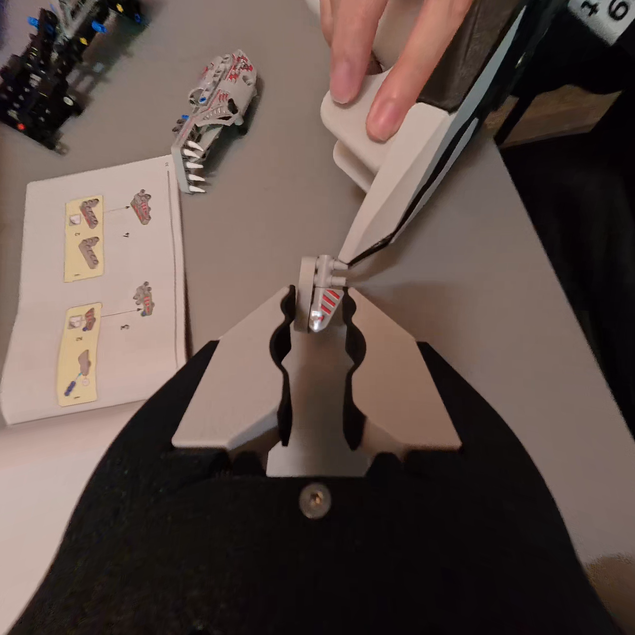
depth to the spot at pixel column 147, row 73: 241 millimeters
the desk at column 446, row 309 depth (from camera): 179 millimeters
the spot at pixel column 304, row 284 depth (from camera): 137 millimeters
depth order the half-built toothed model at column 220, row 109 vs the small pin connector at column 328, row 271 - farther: The half-built toothed model
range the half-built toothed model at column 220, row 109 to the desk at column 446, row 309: 221 millimeters
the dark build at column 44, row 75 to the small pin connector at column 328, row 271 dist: 295 millimeters
